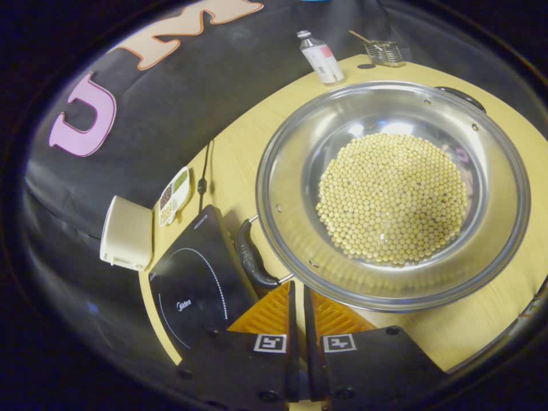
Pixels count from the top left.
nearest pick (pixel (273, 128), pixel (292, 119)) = pixel (292, 119)
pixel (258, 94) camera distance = 44.0 cm
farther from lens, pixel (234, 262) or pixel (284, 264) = pixel (234, 262)
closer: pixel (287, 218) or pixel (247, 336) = pixel (247, 336)
